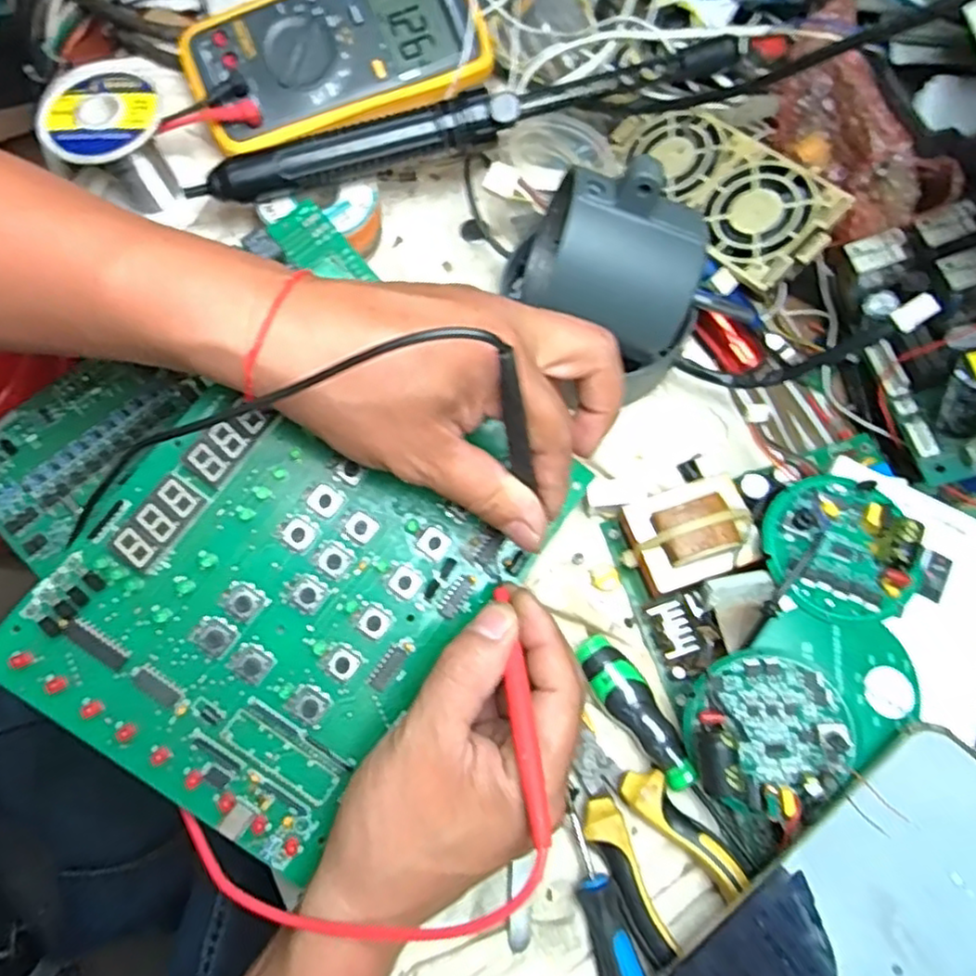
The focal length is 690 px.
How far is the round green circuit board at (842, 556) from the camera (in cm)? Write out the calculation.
Opposite edges: (761, 547), (924, 547)
Real size ≈ 7.5 cm
Size in pixels = 924 − 761 = 163 px
Depth = focal length × real size / size in pixels = 690 × 7.5 / 163 = 31.7 cm
